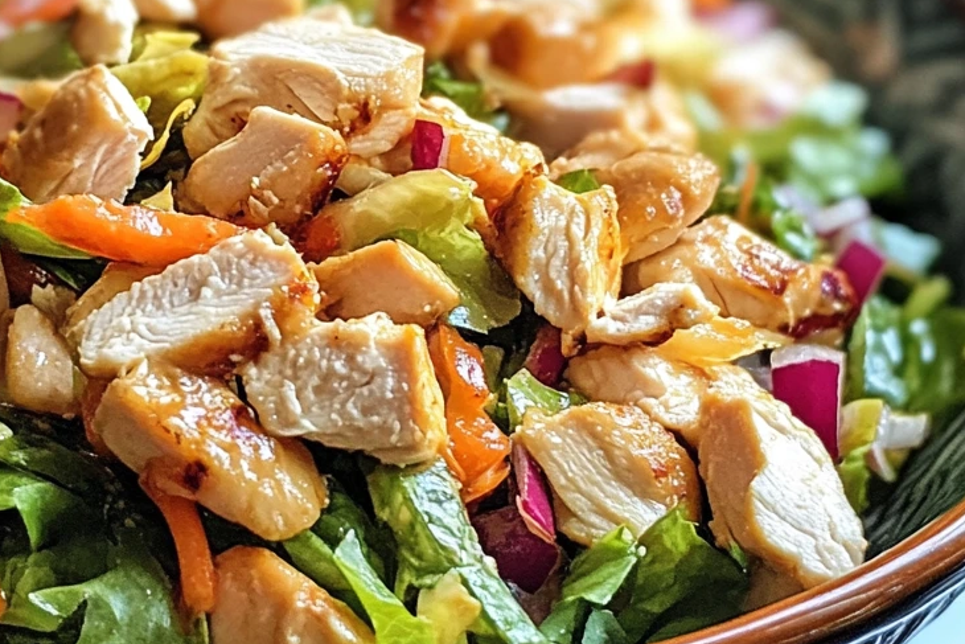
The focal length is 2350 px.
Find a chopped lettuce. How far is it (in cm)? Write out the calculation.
Pixel: (645, 589)
Opposite edges: (546, 619), (735, 560)
Apparent span = √((735 - 546)² + (619 - 560)²) = 198 px
Physical span ≈ 3.2 cm
Depth = focal length · physical span / apparent span = 2350 · 3.2 / 198 = 38.0 cm
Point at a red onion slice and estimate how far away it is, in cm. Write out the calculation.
Pixel: (810, 388)
Opposite edges: (793, 344), (838, 456)
Apparent span = √((838 - 793)² + (456 - 344)²) = 121 px
Physical span ≈ 2.1 cm
Depth = focal length · physical span / apparent span = 2350 · 2.1 / 121 = 40.8 cm
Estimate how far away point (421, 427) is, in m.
0.370
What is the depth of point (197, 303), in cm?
38.0
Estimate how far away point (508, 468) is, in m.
0.388
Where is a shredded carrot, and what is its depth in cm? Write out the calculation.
Pixel: (124, 228)
Opposite edges: (8, 214), (241, 230)
Apparent span = √((241 - 8)² + (230 - 214)²) = 234 px
Physical span ≈ 3.9 cm
Depth = focal length · physical span / apparent span = 2350 · 3.9 / 234 = 39.2 cm
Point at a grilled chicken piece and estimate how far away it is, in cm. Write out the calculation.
Pixel: (200, 310)
Opposite edges: (78, 347), (308, 274)
Apparent span = √((308 - 78)² + (347 - 274)²) = 241 px
Physical span ≈ 3.9 cm
Depth = focal length · physical span / apparent span = 2350 · 3.9 / 241 = 38.0 cm
